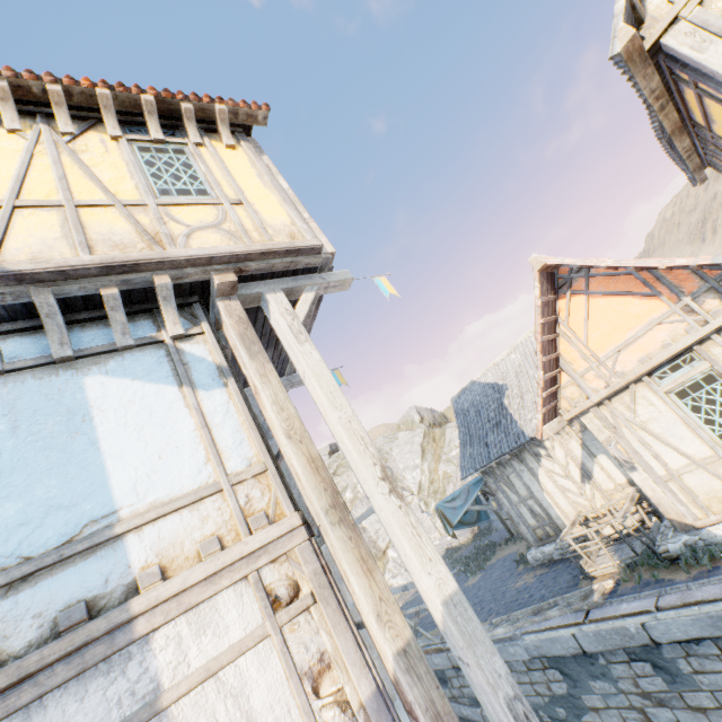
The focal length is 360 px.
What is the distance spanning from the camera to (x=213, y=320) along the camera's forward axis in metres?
4.71

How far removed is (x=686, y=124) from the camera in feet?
25.5

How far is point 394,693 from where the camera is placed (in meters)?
4.89

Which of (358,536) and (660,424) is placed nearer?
(358,536)

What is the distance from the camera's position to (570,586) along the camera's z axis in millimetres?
9164

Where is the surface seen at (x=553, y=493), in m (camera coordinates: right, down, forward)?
(6.14, 4.23, 11.52)

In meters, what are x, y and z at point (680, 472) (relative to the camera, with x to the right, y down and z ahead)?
(6.39, 2.22, 7.21)

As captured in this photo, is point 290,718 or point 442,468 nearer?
point 290,718

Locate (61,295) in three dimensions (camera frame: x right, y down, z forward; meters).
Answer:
(-2.91, -0.64, 3.51)

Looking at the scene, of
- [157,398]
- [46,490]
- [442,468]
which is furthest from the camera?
[442,468]

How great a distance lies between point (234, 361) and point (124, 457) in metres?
2.92

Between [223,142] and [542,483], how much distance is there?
12.5 meters

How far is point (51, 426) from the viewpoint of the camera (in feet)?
10.3

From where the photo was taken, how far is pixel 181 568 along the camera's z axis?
2.87 metres

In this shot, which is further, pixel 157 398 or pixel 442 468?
pixel 442 468

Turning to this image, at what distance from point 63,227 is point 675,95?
9.78m

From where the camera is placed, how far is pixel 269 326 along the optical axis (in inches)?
225

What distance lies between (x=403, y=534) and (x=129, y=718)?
228 cm

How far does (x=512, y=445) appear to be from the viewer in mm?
11844

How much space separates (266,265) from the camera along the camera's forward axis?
15.1ft

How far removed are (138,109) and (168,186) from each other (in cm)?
156

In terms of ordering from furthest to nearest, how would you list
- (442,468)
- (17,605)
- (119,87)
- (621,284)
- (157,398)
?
(442,468) > (621,284) > (119,87) > (157,398) > (17,605)

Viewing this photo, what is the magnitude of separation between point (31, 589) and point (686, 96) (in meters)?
10.9
